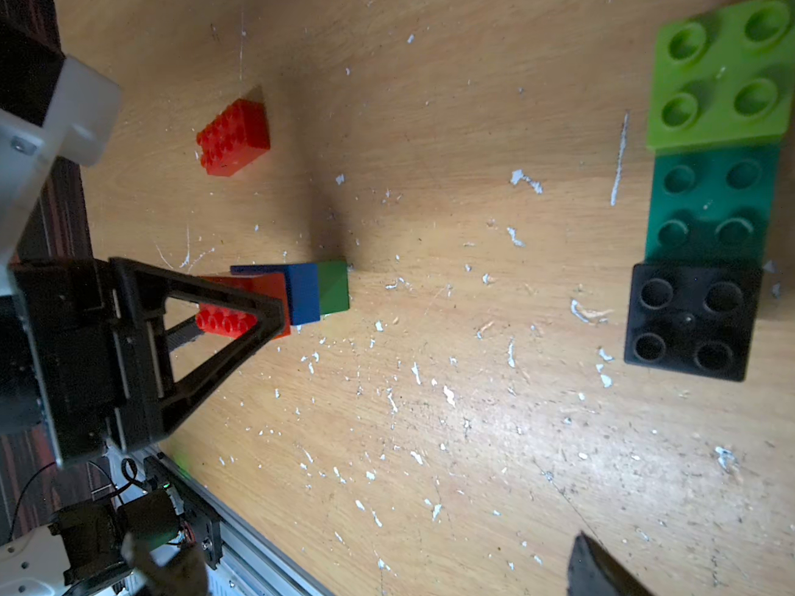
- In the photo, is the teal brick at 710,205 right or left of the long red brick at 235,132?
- right
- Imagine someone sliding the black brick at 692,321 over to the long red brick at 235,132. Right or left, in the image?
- left
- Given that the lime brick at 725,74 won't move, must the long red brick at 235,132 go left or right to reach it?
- right
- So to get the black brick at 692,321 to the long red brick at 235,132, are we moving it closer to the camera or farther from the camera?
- farther
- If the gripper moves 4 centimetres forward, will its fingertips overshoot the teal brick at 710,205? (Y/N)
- N
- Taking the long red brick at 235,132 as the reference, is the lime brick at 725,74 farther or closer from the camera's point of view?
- closer
